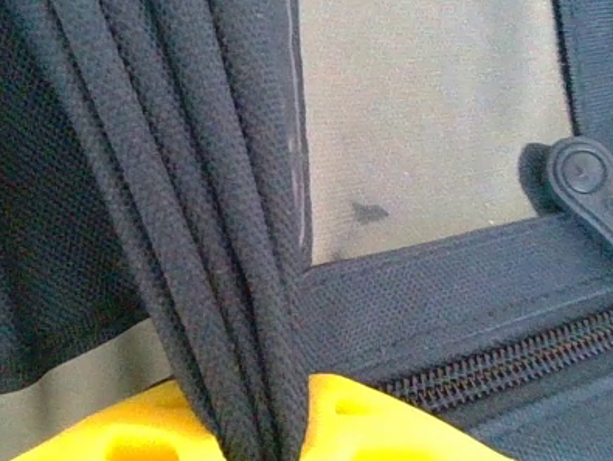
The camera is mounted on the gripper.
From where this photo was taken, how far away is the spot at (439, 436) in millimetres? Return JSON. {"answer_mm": 74}
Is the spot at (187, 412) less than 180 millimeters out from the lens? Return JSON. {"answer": true}
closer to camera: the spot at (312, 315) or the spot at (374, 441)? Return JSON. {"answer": "spot at (374, 441)"}
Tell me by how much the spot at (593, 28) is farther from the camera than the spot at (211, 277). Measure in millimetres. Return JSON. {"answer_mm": 92}
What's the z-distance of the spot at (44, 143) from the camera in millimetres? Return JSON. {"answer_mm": 104}
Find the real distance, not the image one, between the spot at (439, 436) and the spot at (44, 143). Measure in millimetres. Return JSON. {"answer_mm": 80}
